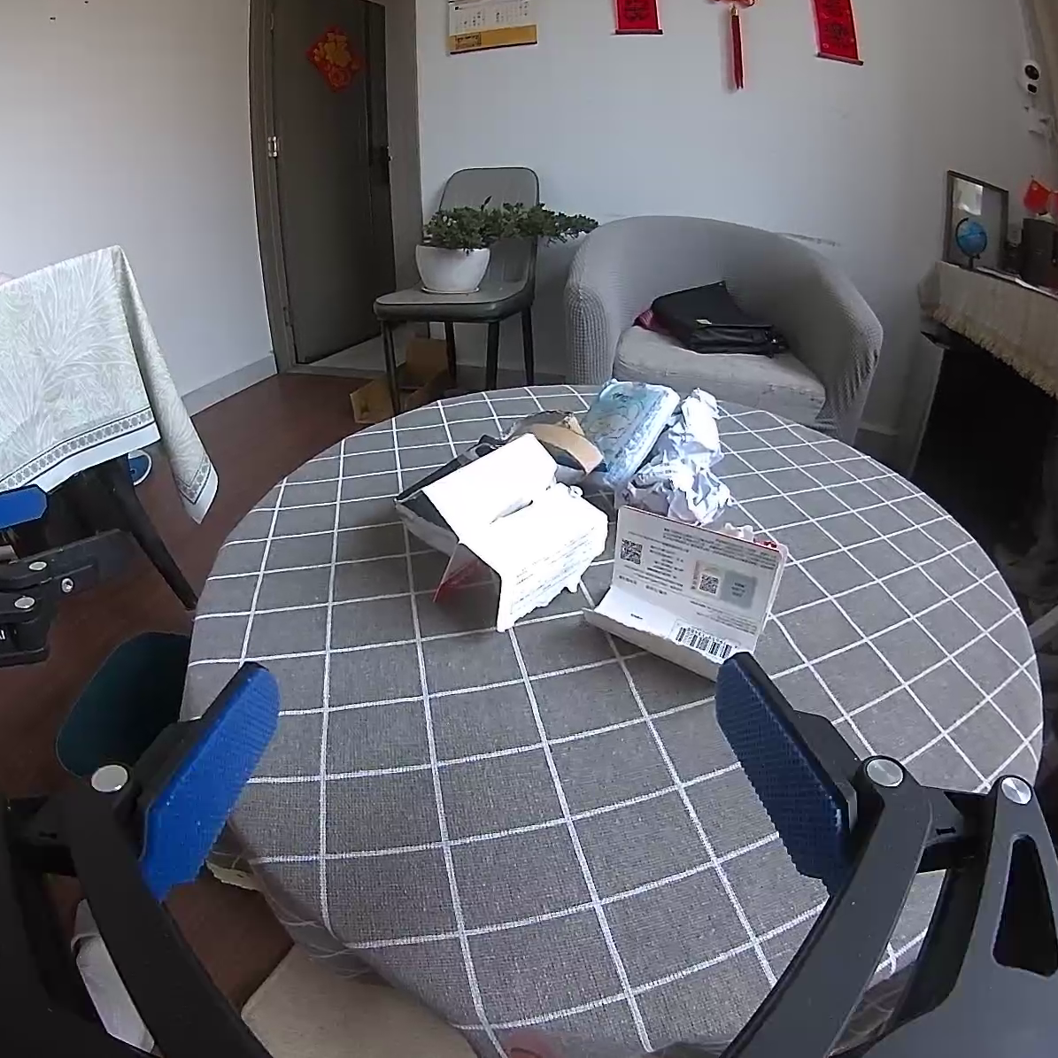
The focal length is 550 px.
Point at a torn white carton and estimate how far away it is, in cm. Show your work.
Location: (690, 596)
Edge pixels: (662, 656), (706, 528)
Size in pixels = √((706 - 662)² + (656 - 528)²) = 135 px
Actual size ≈ 5.5 cm
Depth = focal length · actual size / size in pixels = 550 · 5.5 / 135 = 22.4 cm
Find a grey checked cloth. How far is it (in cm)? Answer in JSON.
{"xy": [528, 828], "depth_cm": 15.4}
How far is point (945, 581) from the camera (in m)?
0.236
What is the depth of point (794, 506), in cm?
31.4
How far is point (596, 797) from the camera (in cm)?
16.3
